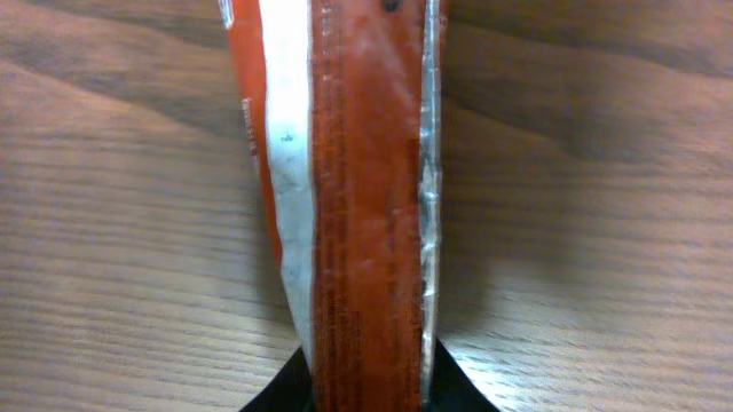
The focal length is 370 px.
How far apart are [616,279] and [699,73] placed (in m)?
0.05

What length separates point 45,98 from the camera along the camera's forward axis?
0.300 feet

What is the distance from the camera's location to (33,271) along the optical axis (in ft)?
0.34

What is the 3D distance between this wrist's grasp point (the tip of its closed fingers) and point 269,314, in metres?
0.03

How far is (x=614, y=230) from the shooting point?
0.286ft

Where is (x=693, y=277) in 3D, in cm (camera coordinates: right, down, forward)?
(7.8, 1.7, 8.8)

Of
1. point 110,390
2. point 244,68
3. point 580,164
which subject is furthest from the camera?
point 110,390

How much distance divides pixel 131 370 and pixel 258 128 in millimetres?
91

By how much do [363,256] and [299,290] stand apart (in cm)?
1.3

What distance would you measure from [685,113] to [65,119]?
0.15 metres

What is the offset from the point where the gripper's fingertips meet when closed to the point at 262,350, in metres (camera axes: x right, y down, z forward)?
(-0.028, 0.006, 0.007)

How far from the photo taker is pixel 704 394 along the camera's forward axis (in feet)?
0.31

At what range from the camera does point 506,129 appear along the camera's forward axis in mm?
85

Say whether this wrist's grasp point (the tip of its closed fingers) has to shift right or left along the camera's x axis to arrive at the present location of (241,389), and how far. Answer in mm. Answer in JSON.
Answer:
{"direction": "left", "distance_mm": 36}

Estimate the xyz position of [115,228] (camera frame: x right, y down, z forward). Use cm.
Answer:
(-6.7, 0.6, 9.8)

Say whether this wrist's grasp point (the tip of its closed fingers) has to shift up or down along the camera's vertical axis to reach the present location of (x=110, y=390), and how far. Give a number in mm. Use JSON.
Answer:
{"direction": "down", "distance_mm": 21}

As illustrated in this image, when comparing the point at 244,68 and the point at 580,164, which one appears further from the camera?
the point at 580,164

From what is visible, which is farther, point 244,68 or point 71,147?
point 71,147

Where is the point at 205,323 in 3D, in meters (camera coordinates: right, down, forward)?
(-0.045, 0.032, 0.101)

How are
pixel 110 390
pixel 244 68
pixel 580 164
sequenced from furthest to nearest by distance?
pixel 110 390, pixel 580 164, pixel 244 68

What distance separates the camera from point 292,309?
0.07 meters

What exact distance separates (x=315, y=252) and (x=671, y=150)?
3.23 inches

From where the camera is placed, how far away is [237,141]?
0.295 ft

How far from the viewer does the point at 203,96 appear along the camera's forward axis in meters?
0.09

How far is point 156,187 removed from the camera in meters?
0.09

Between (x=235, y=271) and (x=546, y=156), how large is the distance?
82mm
